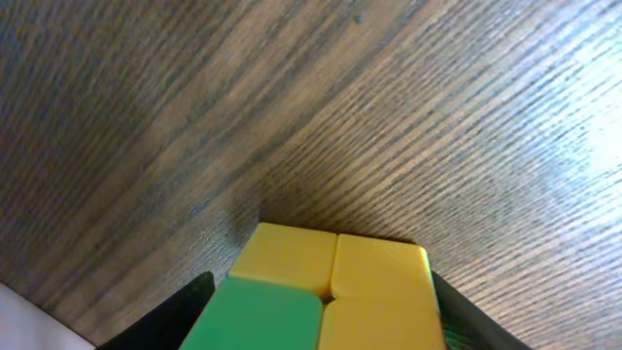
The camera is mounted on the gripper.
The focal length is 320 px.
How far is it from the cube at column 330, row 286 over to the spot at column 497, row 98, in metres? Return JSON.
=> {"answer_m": 0.058}
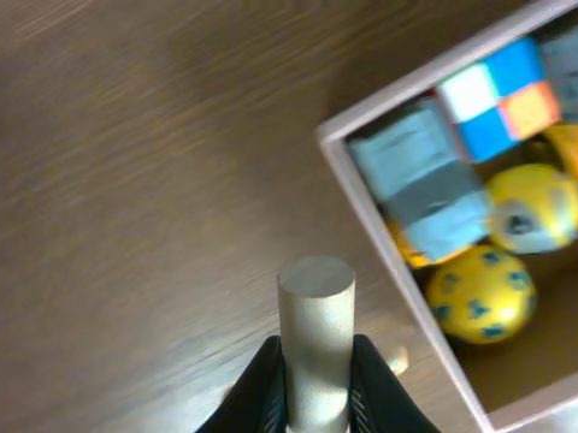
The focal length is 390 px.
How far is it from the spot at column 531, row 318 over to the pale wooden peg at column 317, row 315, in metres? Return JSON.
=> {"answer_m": 0.247}
